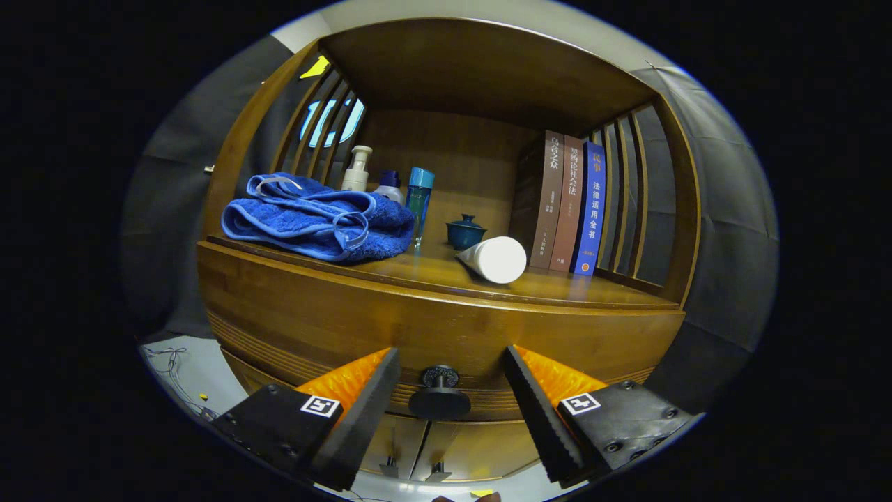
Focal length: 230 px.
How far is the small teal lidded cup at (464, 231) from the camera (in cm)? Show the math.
True span ≈ 6.1 cm
Opposite edges: (447, 242), (477, 224)
Apparent span = sqrt((477 - 447)^2 + (242 - 224)^2) = 35 px
Depth = focal length * true span / apparent span = 230 * 6.1 / 35 = 40.1 cm
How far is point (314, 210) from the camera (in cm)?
15.4
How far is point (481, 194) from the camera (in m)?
0.47
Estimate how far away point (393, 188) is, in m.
0.36
